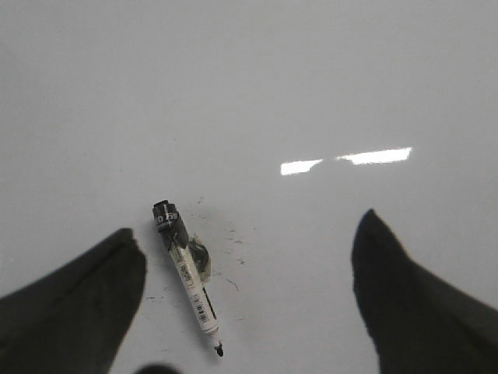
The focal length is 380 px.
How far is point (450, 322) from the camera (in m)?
0.07
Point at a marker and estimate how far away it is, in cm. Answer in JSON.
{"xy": [168, 221], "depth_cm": 31.9}
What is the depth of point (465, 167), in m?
0.34
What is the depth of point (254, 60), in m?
0.35
